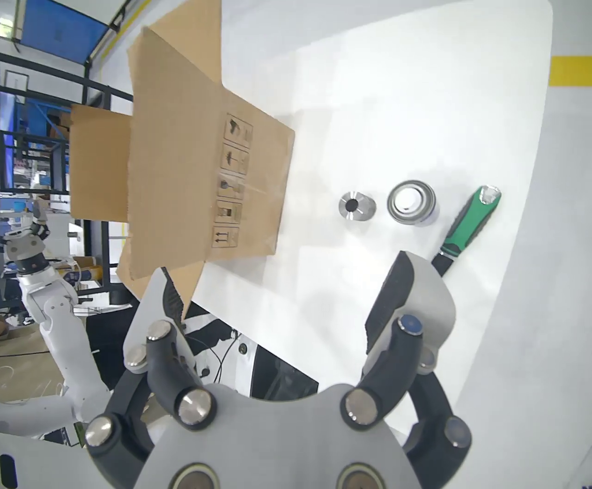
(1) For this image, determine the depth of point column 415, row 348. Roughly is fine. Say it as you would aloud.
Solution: seven centimetres
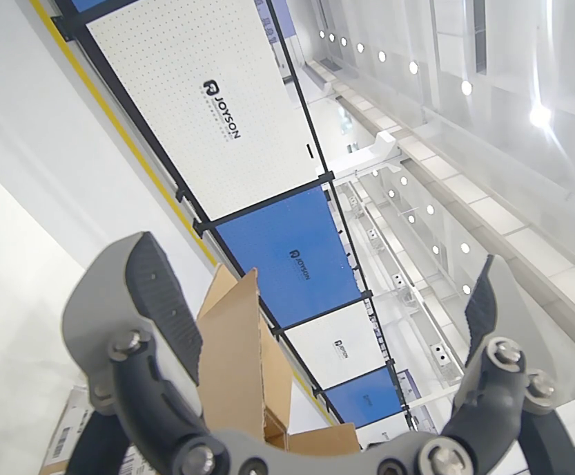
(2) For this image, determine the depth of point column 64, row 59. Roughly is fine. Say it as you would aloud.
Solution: one hundred eighty-six centimetres
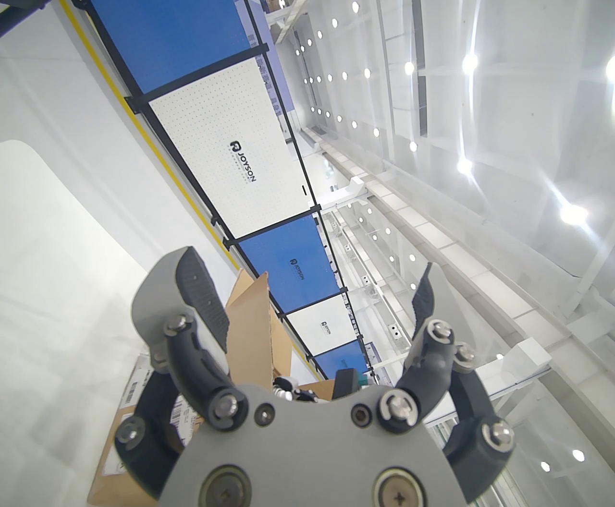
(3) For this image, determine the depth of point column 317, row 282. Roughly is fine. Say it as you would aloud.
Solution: three hundred thirty-two centimetres
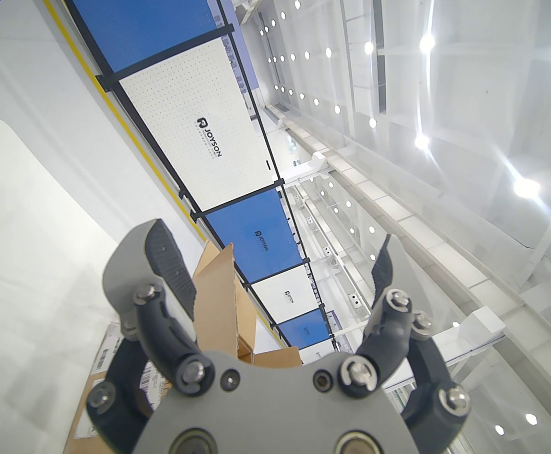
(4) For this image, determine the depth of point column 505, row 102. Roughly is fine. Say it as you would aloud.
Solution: three hundred seventy-nine centimetres
